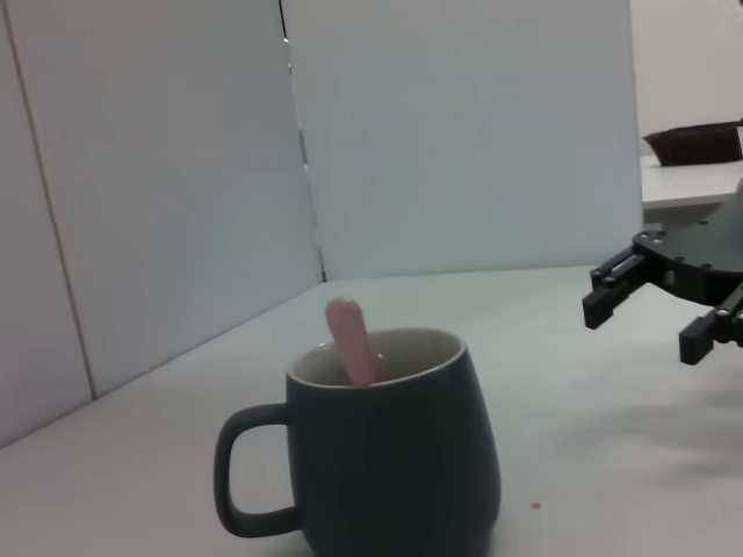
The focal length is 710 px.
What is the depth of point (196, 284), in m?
0.698
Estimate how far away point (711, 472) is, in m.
0.340
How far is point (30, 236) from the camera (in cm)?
53.4
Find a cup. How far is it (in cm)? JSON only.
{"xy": [395, 465], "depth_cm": 27.8}
